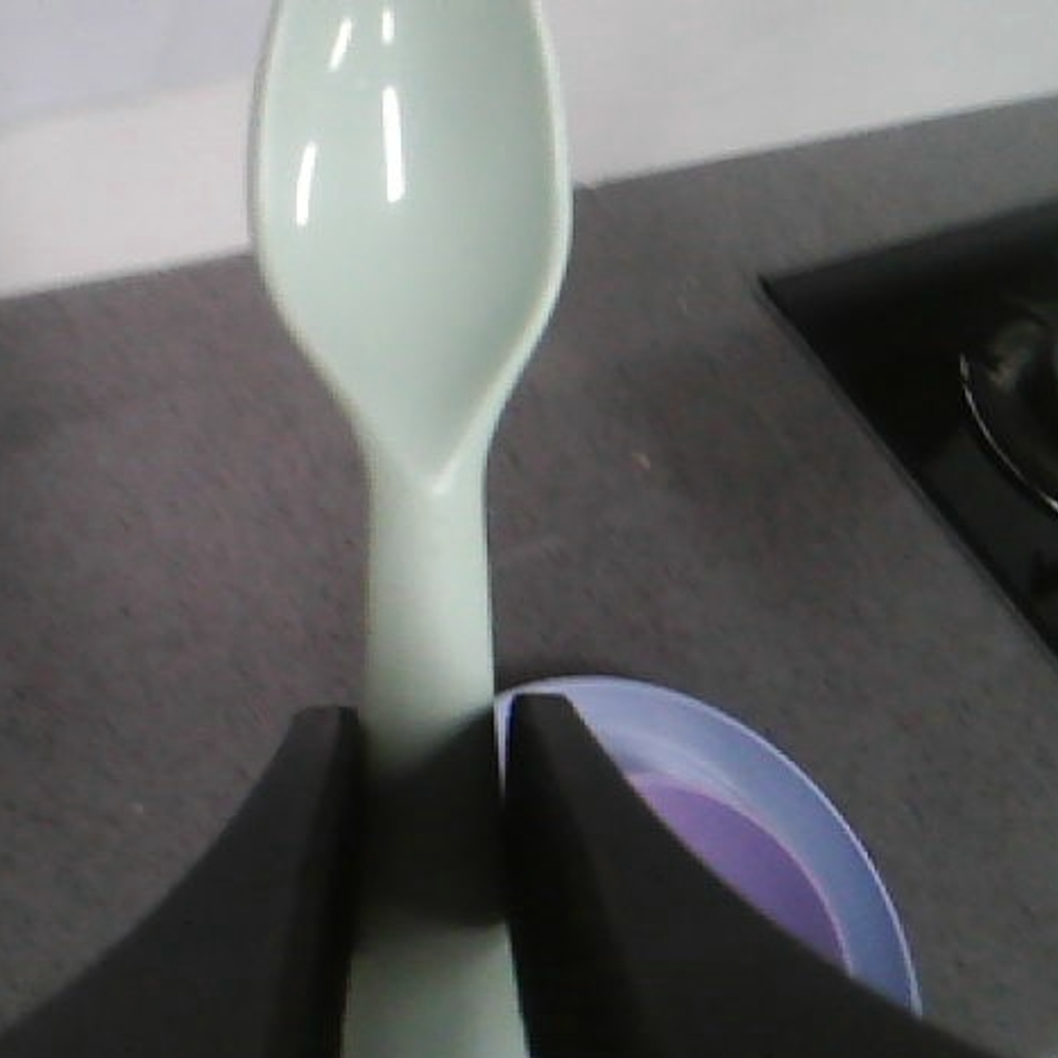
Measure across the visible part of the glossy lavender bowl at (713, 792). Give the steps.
Actual span ≈ 16.1 cm
Edge pixels: (551, 680), (897, 920)
Span in pixels = √((897 - 551)² + (920 - 680)²) = 421 px
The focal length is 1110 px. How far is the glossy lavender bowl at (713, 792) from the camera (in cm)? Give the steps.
Depth = focal length × actual span / span in pixels = 1110 × 16.1 / 421 = 42.4 cm
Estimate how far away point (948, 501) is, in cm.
59.7
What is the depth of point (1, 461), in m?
0.48
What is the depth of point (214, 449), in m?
0.51
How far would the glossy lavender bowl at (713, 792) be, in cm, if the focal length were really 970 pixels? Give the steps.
Depth = focal length × actual span / span in pixels = 970 × 16.1 / 421 = 37.1 cm
